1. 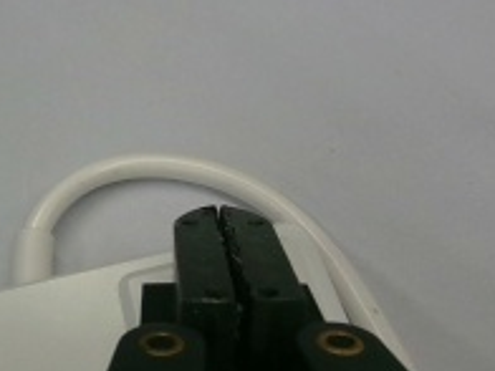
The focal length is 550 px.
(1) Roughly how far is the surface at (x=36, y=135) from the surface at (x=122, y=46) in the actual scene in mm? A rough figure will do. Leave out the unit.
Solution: 45
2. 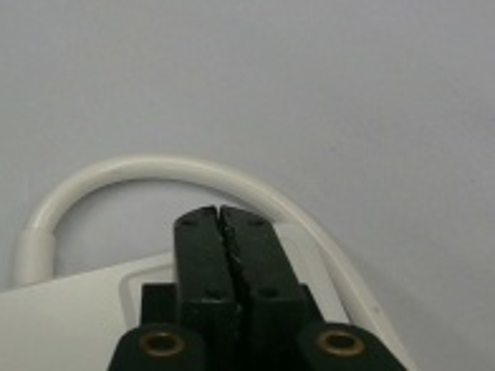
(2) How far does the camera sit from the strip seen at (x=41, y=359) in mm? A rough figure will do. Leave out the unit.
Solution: 101
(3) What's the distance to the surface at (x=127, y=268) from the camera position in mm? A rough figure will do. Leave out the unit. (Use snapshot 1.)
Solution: 113
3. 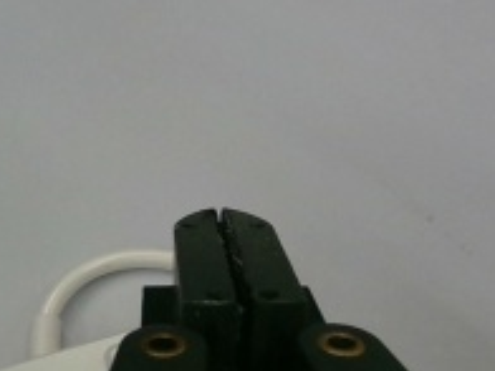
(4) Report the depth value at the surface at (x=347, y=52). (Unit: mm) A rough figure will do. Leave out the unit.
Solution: 276
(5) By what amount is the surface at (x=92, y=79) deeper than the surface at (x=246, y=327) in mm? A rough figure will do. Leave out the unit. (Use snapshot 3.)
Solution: 192
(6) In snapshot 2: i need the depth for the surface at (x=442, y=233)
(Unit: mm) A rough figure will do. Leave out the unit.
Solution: 153
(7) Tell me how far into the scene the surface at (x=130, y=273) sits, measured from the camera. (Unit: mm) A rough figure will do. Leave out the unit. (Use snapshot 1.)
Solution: 112
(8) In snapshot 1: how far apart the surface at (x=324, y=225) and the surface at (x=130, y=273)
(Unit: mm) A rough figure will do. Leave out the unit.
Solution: 61
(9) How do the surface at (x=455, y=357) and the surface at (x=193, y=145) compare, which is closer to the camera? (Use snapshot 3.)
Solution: surface at (x=455, y=357)
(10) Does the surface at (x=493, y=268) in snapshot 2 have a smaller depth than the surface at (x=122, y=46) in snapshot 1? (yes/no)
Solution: Yes.
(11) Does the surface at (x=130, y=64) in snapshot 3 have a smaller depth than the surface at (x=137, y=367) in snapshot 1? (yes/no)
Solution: No.
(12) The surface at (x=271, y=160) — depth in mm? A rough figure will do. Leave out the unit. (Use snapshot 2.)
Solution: 163
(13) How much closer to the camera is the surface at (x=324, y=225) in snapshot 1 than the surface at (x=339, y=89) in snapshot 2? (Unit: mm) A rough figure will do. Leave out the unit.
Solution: 28
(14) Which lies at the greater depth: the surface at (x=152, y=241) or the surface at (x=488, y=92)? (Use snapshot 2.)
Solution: surface at (x=488, y=92)
